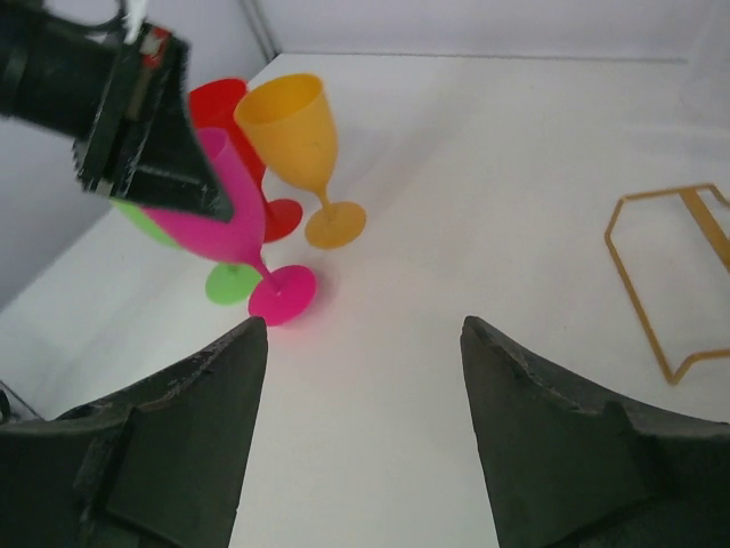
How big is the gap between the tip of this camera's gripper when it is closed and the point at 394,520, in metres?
0.231

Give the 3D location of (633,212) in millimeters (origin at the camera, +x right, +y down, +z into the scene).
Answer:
(252, -58, 420)

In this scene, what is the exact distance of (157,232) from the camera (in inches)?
15.75

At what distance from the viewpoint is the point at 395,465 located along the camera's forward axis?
1.113ft

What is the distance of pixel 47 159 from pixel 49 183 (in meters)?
0.035

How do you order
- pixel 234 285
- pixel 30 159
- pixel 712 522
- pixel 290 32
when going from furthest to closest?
1. pixel 290 32
2. pixel 30 159
3. pixel 234 285
4. pixel 712 522

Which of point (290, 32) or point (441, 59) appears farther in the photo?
point (290, 32)

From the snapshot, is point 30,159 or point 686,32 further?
point 30,159

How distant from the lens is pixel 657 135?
1.548ft

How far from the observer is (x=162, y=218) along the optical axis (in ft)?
1.044

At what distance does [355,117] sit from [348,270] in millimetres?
292

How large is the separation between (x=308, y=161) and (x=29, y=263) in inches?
20.86

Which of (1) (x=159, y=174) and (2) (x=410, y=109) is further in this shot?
(2) (x=410, y=109)

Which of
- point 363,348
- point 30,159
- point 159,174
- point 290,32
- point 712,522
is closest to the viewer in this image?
point 712,522

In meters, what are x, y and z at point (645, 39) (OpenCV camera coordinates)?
(0.355, -0.301, 0.567)

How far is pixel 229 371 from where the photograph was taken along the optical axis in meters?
0.106

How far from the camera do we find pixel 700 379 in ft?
1.039

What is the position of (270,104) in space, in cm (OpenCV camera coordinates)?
(-9.6, -16.7, 43.7)

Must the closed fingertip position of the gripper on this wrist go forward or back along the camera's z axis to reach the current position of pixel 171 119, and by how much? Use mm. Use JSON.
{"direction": "forward", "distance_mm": 112}

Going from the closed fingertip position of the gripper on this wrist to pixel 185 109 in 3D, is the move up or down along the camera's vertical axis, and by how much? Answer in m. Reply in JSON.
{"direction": "up", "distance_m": 0.115}

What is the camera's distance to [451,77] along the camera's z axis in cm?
65.2

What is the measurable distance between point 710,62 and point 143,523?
690 mm

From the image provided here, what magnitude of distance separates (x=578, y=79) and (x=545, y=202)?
0.740 feet

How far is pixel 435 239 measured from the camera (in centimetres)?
46.8

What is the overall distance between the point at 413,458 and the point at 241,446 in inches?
9.92

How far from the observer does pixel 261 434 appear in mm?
385

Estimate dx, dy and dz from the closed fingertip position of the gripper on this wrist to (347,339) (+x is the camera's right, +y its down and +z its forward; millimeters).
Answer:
(-18, 45, 272)
